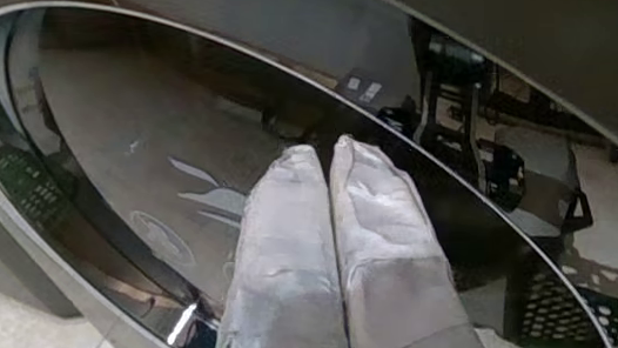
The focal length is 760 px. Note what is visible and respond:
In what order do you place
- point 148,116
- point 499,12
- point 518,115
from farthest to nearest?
1. point 148,116
2. point 518,115
3. point 499,12

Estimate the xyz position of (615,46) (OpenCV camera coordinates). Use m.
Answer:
(0.071, -0.030, 0.182)

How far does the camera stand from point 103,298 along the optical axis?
632 millimetres

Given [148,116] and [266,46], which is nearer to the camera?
[266,46]

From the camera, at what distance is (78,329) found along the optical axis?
1.094 m

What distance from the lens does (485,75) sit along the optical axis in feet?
0.749

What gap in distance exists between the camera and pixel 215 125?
35.4 centimetres

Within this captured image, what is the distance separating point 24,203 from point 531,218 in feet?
1.342

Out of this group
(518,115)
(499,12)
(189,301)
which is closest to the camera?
(499,12)

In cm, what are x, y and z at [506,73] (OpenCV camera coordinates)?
(5.6, -2.9, 22.3)

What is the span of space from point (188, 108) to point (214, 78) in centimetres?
4.4

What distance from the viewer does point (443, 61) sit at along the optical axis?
0.232 m

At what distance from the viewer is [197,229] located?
0.471 meters

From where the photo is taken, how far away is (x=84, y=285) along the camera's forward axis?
2.061 feet

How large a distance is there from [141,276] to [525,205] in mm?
428

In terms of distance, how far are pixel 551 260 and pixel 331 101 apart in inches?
4.19

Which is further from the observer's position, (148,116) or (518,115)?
(148,116)

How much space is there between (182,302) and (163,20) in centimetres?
40.0

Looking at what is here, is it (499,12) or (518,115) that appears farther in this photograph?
(518,115)

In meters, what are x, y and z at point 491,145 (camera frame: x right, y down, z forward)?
(0.060, -0.010, 0.258)

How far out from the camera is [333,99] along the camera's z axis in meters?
0.280

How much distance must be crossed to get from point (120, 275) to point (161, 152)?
249 millimetres

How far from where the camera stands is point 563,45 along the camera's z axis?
0.621 feet
